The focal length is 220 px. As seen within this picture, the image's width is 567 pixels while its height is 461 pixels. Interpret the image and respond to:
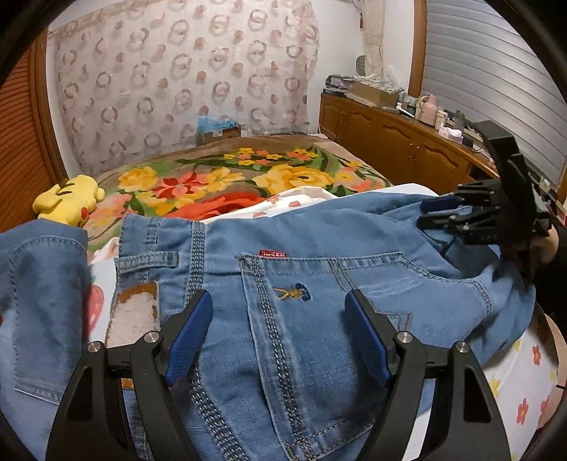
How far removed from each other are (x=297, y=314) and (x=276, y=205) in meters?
0.456

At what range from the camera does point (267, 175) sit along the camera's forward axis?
0.853 meters

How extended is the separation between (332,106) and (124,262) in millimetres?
2062

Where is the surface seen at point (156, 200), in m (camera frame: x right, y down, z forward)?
(-0.432, -0.132, 0.677)

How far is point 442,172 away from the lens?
1.006 m

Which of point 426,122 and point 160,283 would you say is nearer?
point 160,283

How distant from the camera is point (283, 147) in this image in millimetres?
1122

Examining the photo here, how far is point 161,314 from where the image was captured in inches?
4.01

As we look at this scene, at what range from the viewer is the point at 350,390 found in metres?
0.079

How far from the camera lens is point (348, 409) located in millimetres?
74

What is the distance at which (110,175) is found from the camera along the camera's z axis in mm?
820

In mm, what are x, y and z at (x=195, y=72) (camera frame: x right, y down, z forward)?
(-655, -1281, 1251)

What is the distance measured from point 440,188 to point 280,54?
1.590 metres

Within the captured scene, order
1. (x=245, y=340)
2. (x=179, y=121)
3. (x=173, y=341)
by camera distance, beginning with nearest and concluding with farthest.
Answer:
1. (x=173, y=341)
2. (x=245, y=340)
3. (x=179, y=121)

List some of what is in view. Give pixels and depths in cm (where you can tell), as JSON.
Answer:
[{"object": "floral blanket", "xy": [220, 181], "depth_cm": 80.1}, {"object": "cardboard box", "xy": [216, 129], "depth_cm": 150.0}, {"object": "wooden cabinet", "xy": [389, 141], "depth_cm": 130.3}, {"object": "yellow plush toy", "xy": [67, 202]}, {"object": "white flower-print sheet", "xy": [524, 372]}]

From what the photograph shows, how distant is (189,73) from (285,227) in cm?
179.4

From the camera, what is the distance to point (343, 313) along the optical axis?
0.364 feet

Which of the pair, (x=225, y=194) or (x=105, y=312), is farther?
(x=225, y=194)
